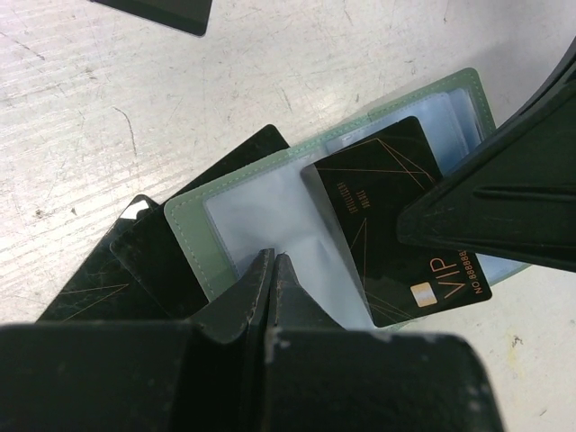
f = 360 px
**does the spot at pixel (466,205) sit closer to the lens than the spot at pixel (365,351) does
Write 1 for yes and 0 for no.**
0

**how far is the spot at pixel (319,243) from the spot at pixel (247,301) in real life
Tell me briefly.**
roughly 73 mm

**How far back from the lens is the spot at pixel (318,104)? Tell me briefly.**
The spot at pixel (318,104) sits about 164 mm away.

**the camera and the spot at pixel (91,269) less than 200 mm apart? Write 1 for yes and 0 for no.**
1

